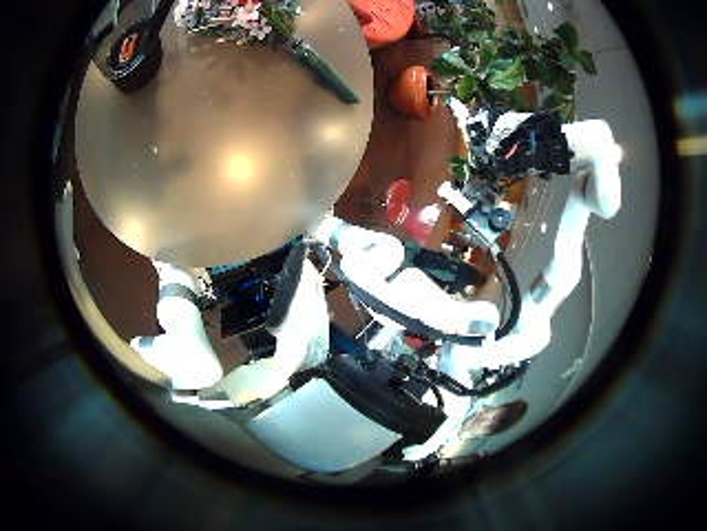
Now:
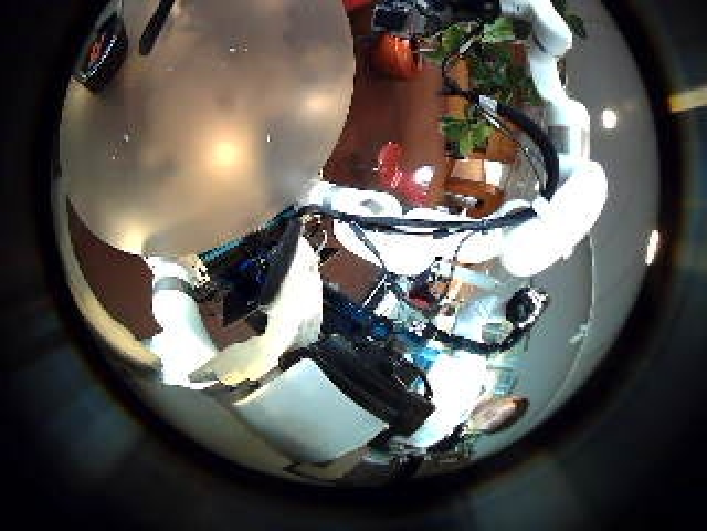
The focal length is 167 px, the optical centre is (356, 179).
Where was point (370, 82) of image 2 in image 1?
[385, 119]
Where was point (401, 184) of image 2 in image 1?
[407, 220]
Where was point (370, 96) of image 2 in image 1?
[384, 131]
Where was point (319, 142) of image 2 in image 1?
[333, 180]
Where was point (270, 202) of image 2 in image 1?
[282, 231]
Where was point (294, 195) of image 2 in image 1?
[305, 228]
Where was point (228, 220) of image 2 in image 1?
[241, 242]
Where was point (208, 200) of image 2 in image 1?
[225, 221]
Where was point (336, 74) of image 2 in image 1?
[355, 115]
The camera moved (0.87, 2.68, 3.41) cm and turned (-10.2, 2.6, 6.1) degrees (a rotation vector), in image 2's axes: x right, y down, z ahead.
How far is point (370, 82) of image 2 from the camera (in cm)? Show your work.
Match in image 1: (385, 119)
Lens distortion: too large to triangulate
Depth by eye ≈ 176.9 cm
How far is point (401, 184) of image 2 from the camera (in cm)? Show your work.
Match in image 1: (407, 220)
Lens distortion: small
Without the rotation = (407, 220) rotated by (10.2, -2.6, -6.1) degrees = (400, 184)
Parallax in x = 400 - 401 = -1 px, too small to triangulate
Depth by eye ≈ 161.0 cm
